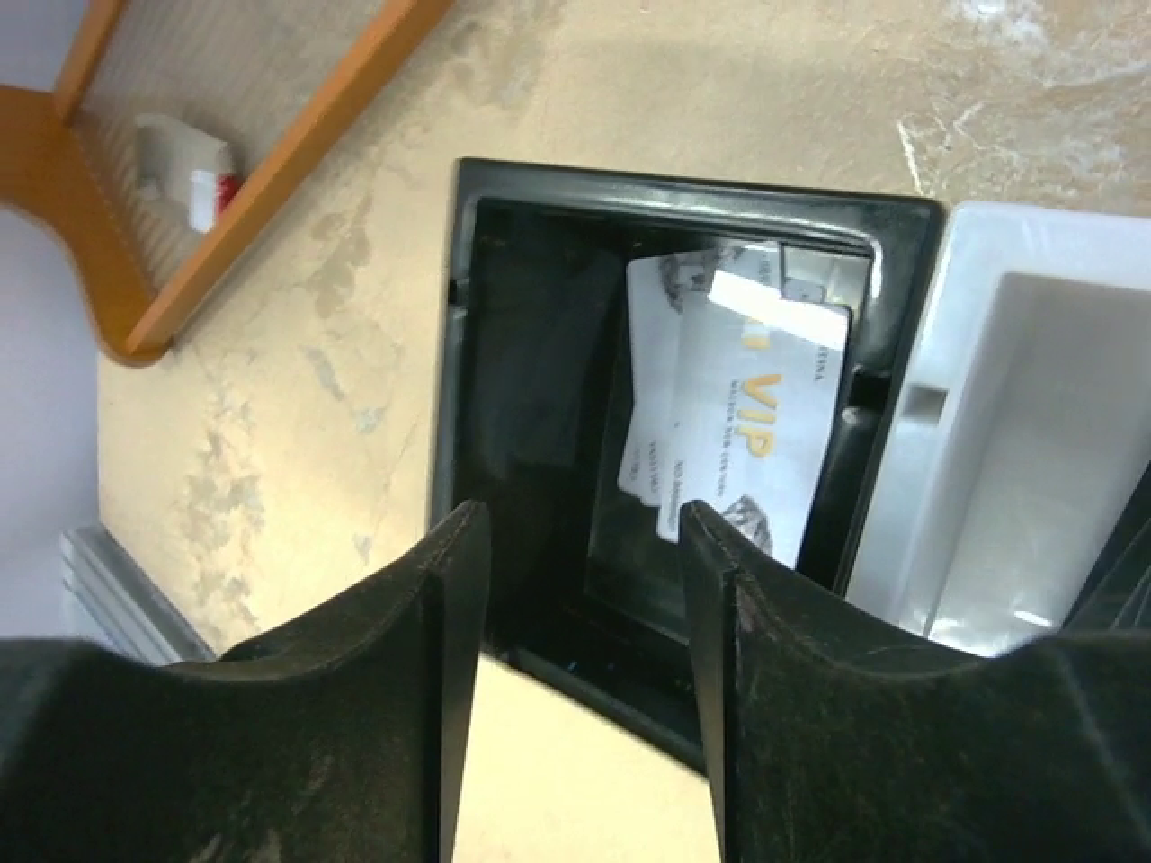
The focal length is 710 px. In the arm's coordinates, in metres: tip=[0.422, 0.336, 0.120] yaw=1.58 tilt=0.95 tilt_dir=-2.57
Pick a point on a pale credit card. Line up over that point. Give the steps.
Pale credit card: pixel (761, 355)
Going straight down, the gripper lands at: (761, 457)
Offset right in the image ≈ -0.001 m
Offset up in the image ≈ 0.033 m
Image right, in the arm's axes = (cos(yaw), sin(yaw)) = (cos(1.58), sin(1.58)) = (-0.009, 1.000)
Image up, in the arm's axes = (-sin(yaw), cos(yaw)) = (-1.000, -0.009)
Move = offset right · image right + offset up · image up = -0.001 · (-0.009, 1.000) + 0.033 · (-1.000, -0.009) = (-0.033, -0.001) m
New position = tip + move = (0.422, 0.336) + (-0.033, -0.001) = (0.389, 0.335) m
Length of the move = √((-0.033)² + (-0.001)²) = 0.033 m
Already lined up (within 0.02 m)? 0.033 ≥ 0.02, so no
